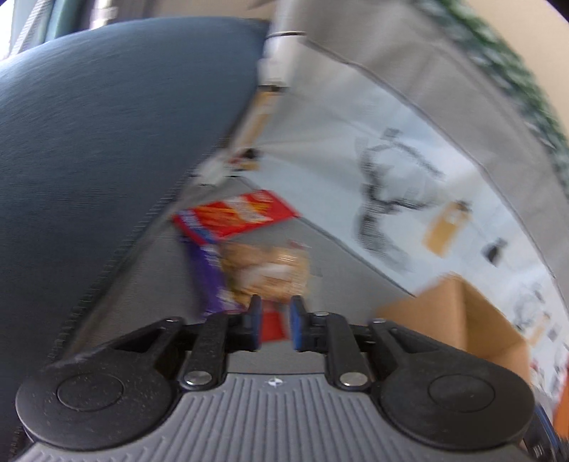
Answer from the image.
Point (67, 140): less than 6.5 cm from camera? No.
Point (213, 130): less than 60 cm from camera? Yes.
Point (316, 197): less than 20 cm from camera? No.
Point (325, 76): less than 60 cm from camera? Yes.
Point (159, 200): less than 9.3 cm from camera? No.
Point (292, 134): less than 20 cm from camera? No.
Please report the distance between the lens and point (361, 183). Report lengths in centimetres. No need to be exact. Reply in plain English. 42 cm, roughly.
